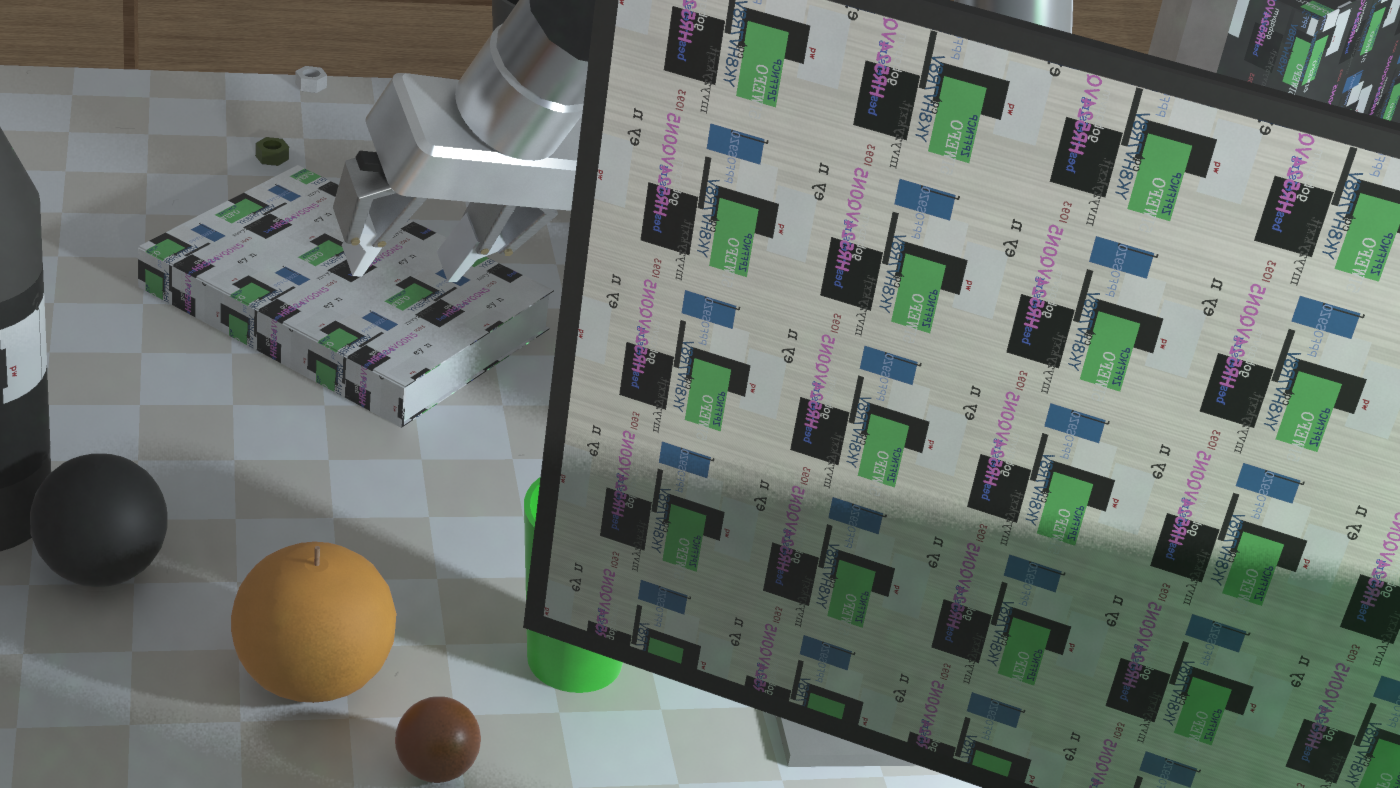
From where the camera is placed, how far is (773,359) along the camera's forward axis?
87.2 cm

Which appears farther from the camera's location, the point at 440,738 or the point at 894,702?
the point at 440,738

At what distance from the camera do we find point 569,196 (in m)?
1.13

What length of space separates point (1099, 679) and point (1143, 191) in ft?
0.71

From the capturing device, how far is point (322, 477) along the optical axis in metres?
1.23

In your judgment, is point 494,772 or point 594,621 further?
point 494,772

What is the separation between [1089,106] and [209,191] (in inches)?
32.31

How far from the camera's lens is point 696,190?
0.84 m

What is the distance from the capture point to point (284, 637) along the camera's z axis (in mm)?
1047

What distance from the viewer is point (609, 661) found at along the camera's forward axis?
3.654ft

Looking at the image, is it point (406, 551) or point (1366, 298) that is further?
point (406, 551)

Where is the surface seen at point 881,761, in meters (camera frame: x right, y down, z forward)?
(0.089, 0.180, 1.105)

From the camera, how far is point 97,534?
43.18 inches

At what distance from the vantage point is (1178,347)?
31.85 inches

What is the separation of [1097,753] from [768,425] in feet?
0.63

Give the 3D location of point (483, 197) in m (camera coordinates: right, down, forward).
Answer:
(-0.106, -0.096, 1.105)

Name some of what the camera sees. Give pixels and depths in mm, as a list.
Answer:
- nut [311,79]: 1578 mm
- book [332,317]: 1310 mm

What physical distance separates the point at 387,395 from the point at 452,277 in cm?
11.9
